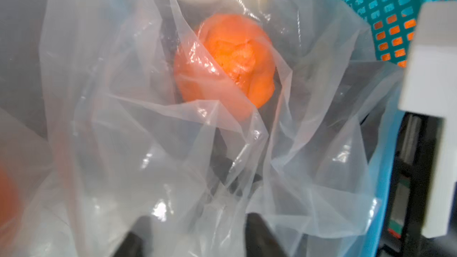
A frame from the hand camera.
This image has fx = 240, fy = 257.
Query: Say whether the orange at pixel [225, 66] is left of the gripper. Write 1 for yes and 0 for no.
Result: 0
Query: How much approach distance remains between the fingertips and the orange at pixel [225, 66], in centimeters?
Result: 9.3
